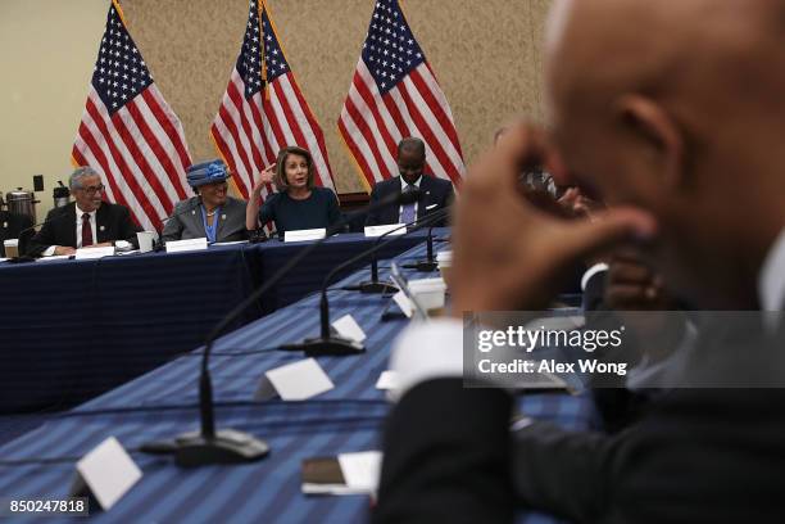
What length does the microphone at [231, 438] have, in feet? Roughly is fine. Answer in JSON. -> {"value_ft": 2}
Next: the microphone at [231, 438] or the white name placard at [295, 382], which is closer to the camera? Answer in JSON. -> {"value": "microphone"}
